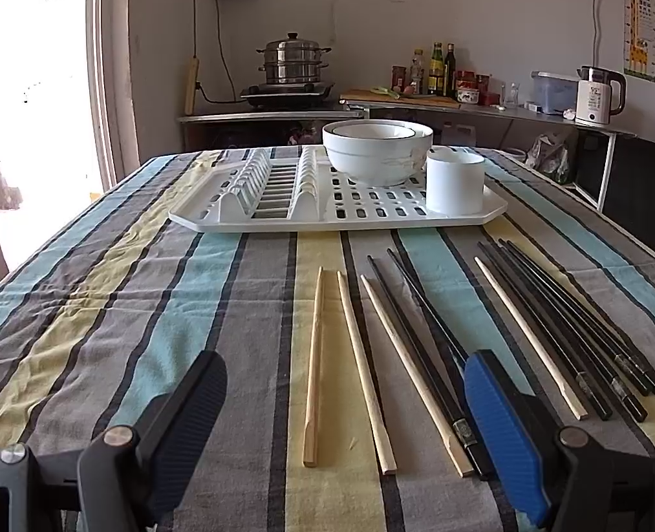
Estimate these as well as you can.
The spot at pixel [421, 405] or the spot at pixel [615, 42], farther from camera?
the spot at pixel [615, 42]
Measure the straight-line distance from the spot at pixel [511, 449] to the spot at pixel [397, 34]. [mm] A rough figure will do.
roughly 1868 millimeters
Please compare the spot at pixel [511, 449] and the spot at pixel [455, 432] and say which is nearer to the camera.
the spot at pixel [511, 449]
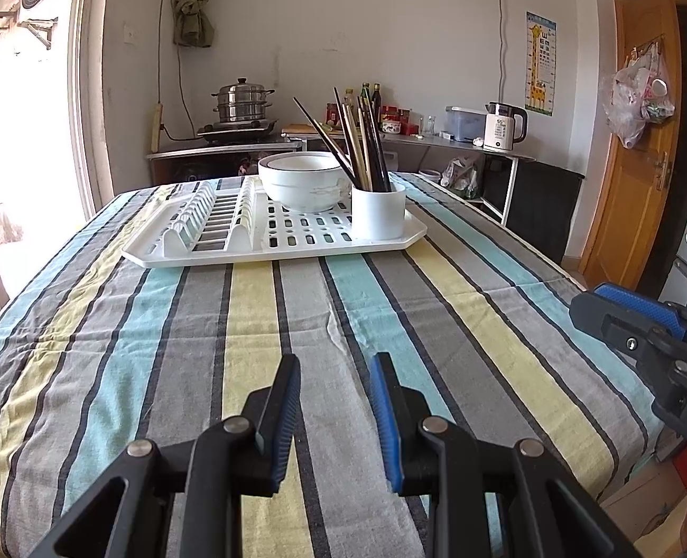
The spot at pixel [244, 39] or the spot at pixel [345, 114], farther from camera?
the spot at pixel [244, 39]
Measure the straight-line distance from the spot at pixel [319, 487] to the spot at pixel [345, 114]. [mm] A rough figure will do.
roughly 422 millimeters
Please compare the spot at pixel [429, 267] and the spot at pixel [224, 299] and say which is nearer to the camera.
the spot at pixel [224, 299]
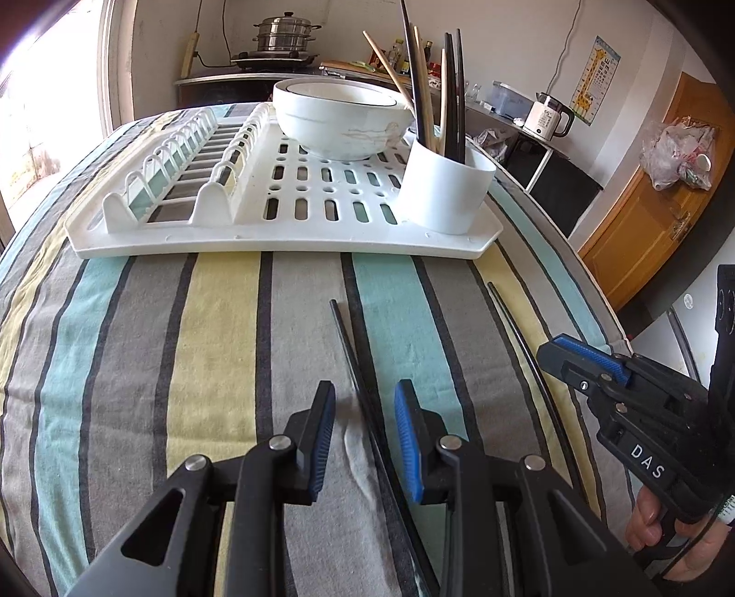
The spot at pixel [474, 123] or the spot at pixel [567, 369], farther from camera?
the spot at pixel [474, 123]
Measure the straight-line distance from the spot at pixel [277, 147] to the spot at pixel [536, 166]. [mm] A rough figure will do.
roughly 1478 millimeters
Please compare the spot at pixel [536, 166] and the spot at pixel [314, 363] and say which is nearer to the camera.
the spot at pixel [314, 363]
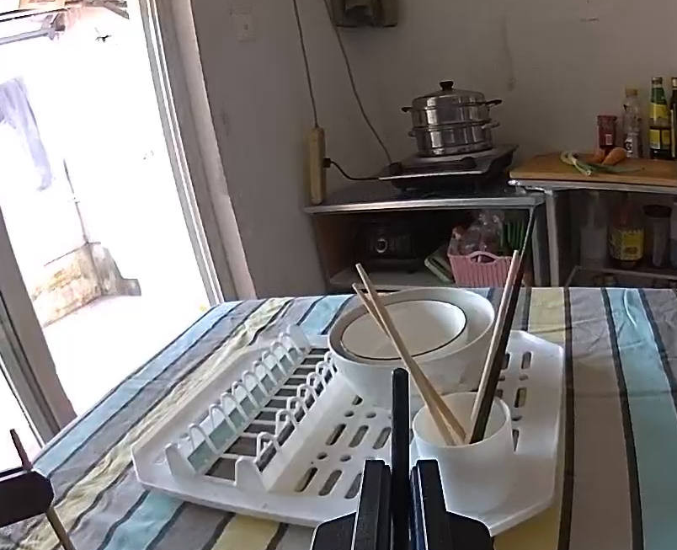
The spot at pixel [522, 409] or the spot at pixel [438, 515], farther from camera?
the spot at pixel [522, 409]
Measure the straight-line distance from the spot at pixel [39, 400] to the spot at pixel [438, 515]. [mm] A rough figure will do.
roughly 1228 millimeters
Please compare the spot at pixel [77, 495] and the spot at pixel [456, 68] and say which is nearer to the camera.
the spot at pixel [77, 495]
